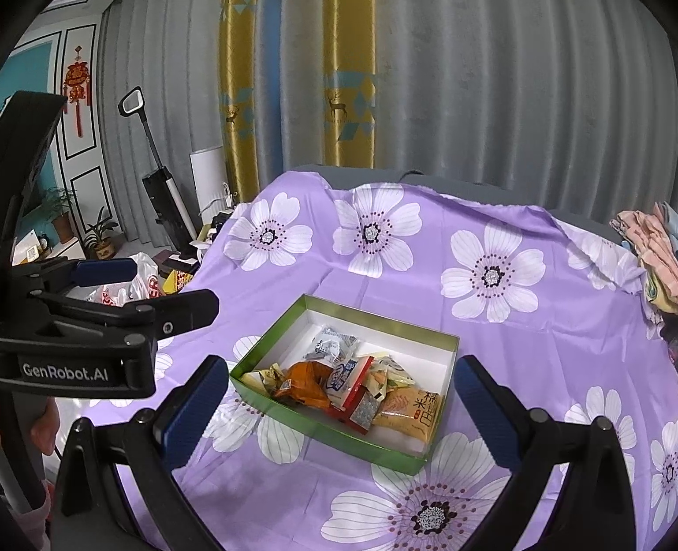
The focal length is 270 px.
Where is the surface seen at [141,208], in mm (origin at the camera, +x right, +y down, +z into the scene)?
(-1500, -517, 1603)

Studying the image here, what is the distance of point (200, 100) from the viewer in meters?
1.043

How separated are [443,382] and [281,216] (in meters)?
0.570

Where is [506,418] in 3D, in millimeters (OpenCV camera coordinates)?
(53, 45, 64)

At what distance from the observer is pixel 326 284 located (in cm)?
59.9

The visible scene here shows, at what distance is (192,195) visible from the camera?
1.353 meters

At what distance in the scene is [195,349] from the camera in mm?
437

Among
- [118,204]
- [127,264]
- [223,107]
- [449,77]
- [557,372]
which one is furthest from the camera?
[118,204]

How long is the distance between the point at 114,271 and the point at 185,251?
1.433 m

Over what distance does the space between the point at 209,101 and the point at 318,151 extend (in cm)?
67.2

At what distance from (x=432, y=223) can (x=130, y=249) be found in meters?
2.270

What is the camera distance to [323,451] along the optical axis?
296mm

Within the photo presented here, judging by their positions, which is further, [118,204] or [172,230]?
[118,204]

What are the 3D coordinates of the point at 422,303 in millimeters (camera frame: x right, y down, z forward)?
(173, 58, 537)

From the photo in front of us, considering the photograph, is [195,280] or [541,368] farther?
[195,280]

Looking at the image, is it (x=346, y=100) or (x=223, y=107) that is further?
(x=223, y=107)

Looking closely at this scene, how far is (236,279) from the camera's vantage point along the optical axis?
24.18 inches

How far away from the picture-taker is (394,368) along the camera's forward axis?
337 millimetres

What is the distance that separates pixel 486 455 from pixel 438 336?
19.5 centimetres

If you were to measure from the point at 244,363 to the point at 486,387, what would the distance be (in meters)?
0.336

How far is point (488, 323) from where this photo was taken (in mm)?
466

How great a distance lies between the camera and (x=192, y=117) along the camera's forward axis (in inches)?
42.86

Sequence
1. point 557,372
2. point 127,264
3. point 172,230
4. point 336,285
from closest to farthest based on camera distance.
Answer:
point 127,264 < point 557,372 < point 336,285 < point 172,230
